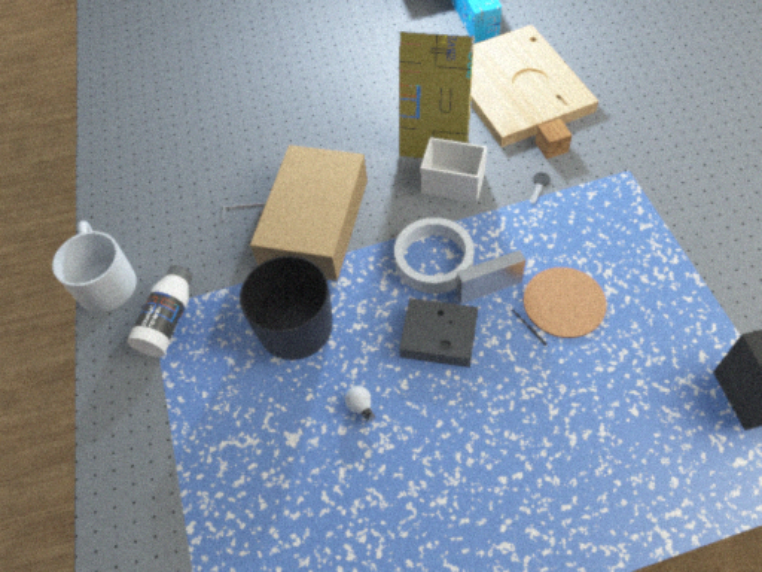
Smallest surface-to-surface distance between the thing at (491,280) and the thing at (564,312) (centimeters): 0.8
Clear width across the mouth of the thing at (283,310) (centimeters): 9.3
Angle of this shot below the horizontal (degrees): 57
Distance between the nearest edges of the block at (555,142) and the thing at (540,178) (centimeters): 2.6
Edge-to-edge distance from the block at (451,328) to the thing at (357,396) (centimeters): 5.7
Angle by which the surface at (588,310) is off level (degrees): 0
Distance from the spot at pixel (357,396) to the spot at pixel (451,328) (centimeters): 13.2
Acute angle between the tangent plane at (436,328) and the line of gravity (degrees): 90
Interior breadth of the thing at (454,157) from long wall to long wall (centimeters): 4.7
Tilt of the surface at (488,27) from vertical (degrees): 0
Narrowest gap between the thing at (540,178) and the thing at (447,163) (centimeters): 6.4
